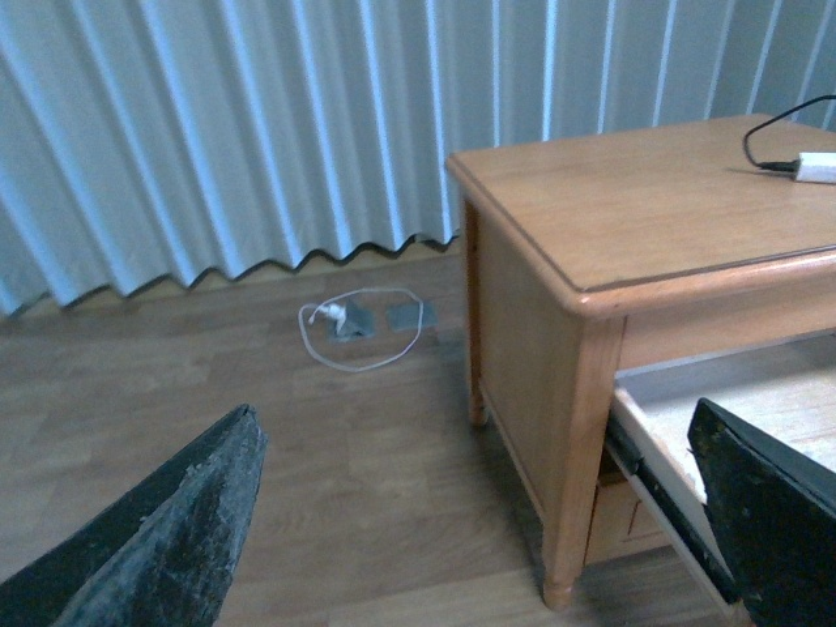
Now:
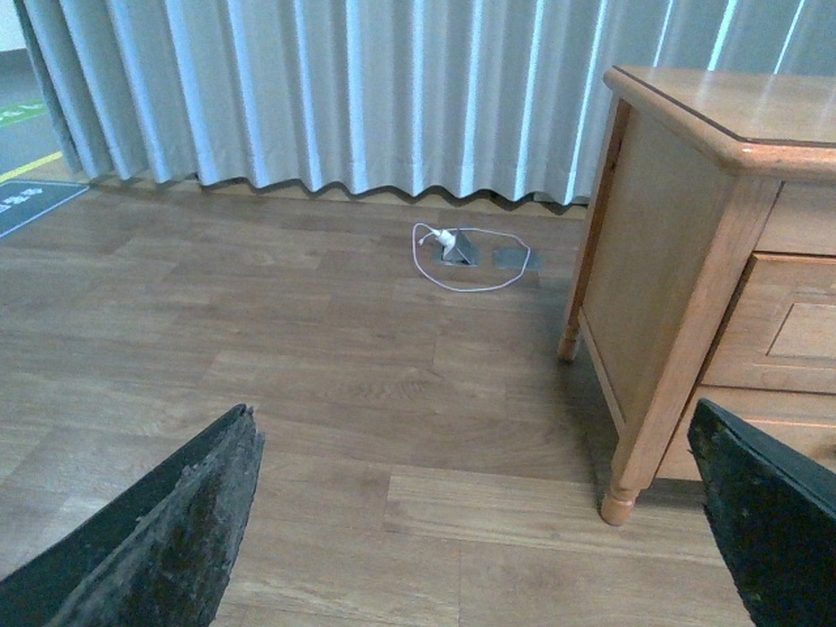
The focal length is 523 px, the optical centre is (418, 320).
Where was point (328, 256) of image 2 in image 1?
[216, 362]
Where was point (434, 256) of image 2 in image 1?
[327, 334]
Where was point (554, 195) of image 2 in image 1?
[433, 234]
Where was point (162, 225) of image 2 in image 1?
[21, 368]
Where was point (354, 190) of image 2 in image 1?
[231, 274]
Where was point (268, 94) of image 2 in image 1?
[111, 198]
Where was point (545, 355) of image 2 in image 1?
[458, 424]
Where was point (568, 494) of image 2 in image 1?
[511, 587]
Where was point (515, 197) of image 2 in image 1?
[396, 247]
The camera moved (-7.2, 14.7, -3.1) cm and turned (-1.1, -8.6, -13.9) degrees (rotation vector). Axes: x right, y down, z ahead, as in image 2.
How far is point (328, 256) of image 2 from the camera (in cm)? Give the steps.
In image 1: (216, 362)
Lens distortion: small
Corrected for the turn = (216, 362) rotated by (1.1, 8.6, 13.9) degrees = (299, 312)
Parallax in y = 312 - 256 = 56 px
Pixels from centre = 312 - 320 = -8 px
Depth = (focal length · move down - pixels from centre · move ahead) / parallax = (523 · 14.7 - (-8) · (-3.1)) / 56 = (7688.1 - 24.8) / 56 = 7663.3 / 56 = 136.8 cm
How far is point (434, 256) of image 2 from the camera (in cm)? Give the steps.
In image 1: (327, 334)
Lens distortion: small
Corrected for the turn = (327, 334) rotated by (1.1, 8.6, 13.9) degrees = (406, 311)
Parallax in y = 311 - 256 = 55 px
Pixels from centre = 311 - 320 = -9 px
Depth = (focal length · move down - pixels from centre · move ahead) / parallax = (523 · 14.7 - (-9) · (-3.1)) / 55 = (7688.1 - 27.9) / 55 = 7660.2 / 55 = 139.3 cm
